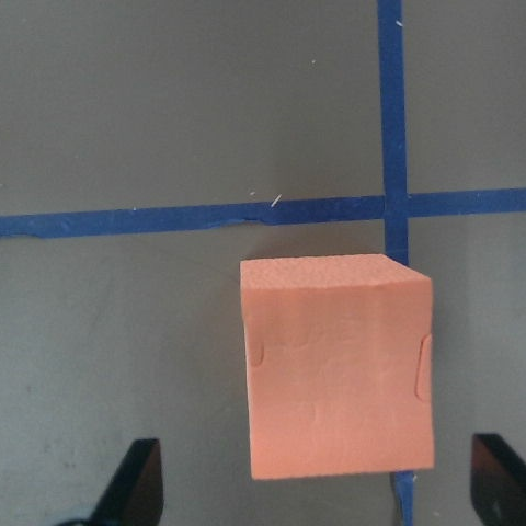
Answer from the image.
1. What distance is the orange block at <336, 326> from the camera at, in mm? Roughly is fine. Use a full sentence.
The depth at the orange block at <336, 326> is 153 mm.
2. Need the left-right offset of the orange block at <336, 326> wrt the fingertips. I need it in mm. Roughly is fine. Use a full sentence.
The off-center distance of the orange block at <336, 326> from the gripper centerline is 7 mm right.
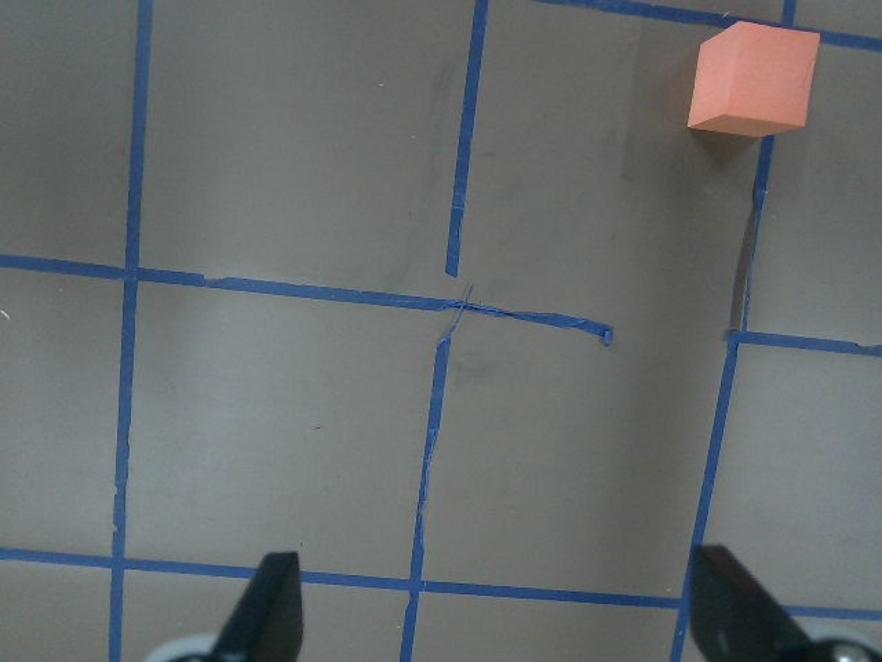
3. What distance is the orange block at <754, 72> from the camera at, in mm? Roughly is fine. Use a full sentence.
The depth at the orange block at <754, 72> is 433 mm.
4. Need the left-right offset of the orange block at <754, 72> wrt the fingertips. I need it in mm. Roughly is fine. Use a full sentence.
The off-center distance of the orange block at <754, 72> from the gripper centerline is 196 mm right.
